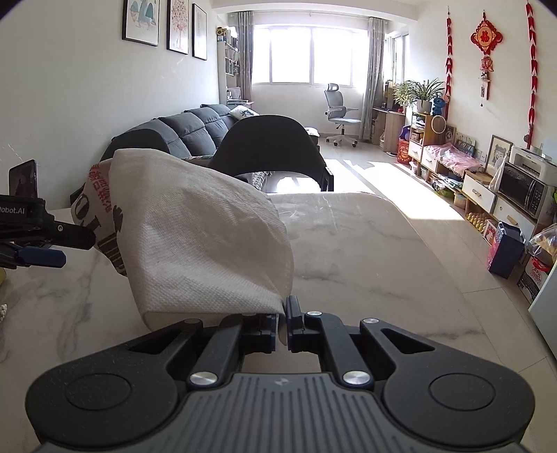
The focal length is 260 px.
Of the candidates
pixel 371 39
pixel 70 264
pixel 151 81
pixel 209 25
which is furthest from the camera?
pixel 371 39

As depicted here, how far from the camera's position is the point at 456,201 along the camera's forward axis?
217.9 cm

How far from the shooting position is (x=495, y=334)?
0.960 m

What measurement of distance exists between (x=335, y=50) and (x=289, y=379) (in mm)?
5297

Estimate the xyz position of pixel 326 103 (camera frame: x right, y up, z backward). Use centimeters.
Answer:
(84.9, 258.4, -437.4)

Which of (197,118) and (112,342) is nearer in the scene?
(112,342)

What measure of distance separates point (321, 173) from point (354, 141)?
3.712 m

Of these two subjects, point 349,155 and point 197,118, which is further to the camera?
point 349,155

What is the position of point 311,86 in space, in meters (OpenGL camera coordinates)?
(0.555, 2.875, -4.228)

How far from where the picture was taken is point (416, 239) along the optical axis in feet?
1.177

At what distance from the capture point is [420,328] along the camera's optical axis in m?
0.221

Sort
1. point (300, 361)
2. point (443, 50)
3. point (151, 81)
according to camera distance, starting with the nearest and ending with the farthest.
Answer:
point (300, 361)
point (151, 81)
point (443, 50)

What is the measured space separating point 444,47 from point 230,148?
3.180 metres

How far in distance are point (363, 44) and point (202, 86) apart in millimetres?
3213

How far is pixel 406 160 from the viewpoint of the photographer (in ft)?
10.782

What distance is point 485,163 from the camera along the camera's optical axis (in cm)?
191.6

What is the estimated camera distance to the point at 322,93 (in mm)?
4282

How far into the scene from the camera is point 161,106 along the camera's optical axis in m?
1.793

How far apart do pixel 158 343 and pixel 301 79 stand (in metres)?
5.175

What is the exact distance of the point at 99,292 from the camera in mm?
264

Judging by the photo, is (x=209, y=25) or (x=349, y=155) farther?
(x=349, y=155)

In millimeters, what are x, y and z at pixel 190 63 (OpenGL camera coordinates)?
(-979, 1920, -2225)

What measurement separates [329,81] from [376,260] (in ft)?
16.358
